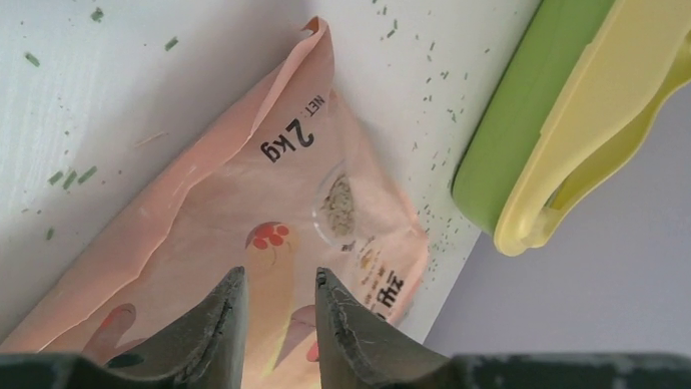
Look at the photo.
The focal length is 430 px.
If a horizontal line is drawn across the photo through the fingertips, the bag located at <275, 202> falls above it.
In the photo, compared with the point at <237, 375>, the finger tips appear higher.
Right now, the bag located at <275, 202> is 9.6 cm from the gripper tips.
